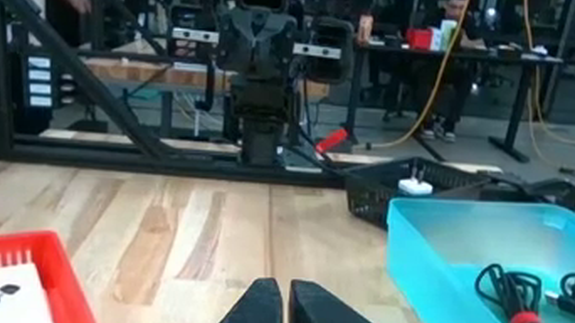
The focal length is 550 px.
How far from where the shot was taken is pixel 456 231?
54.1cm

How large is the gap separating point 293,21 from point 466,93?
12.577 ft

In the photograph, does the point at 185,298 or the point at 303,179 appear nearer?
the point at 185,298

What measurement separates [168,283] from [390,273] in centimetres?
20.4

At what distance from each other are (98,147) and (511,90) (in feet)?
13.780

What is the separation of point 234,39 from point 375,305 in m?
0.271

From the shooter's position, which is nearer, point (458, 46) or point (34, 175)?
point (34, 175)

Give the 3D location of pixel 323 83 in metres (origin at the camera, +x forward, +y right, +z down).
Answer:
(0.576, 0.036, -0.078)

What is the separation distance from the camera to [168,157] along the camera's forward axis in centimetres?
73.0

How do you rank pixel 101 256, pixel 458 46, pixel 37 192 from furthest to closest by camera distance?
pixel 458 46
pixel 37 192
pixel 101 256

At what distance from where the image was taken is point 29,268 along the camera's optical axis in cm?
38.0

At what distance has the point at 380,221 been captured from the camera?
0.629 m

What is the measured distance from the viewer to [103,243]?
0.518 m

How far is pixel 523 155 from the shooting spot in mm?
4165

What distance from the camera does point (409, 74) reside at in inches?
160.68

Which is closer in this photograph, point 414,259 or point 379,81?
point 414,259

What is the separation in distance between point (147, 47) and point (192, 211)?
150.1 cm

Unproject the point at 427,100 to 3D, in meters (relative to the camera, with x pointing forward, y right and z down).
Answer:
(4.136, 1.009, -0.435)

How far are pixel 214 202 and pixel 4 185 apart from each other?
0.829 ft

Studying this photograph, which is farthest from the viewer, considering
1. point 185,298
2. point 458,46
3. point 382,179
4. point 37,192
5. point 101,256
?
point 458,46

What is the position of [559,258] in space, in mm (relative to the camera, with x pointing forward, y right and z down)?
(542, 260, 94)

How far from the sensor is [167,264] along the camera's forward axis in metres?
0.490

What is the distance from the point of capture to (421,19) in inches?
152.10
